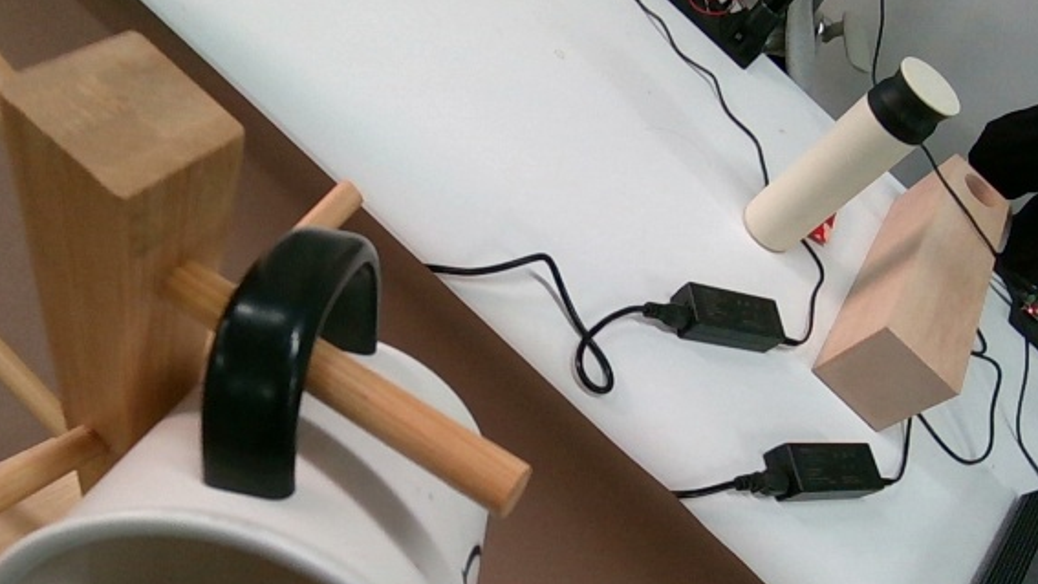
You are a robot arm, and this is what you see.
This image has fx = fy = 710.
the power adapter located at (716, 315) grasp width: 5.3 centimetres
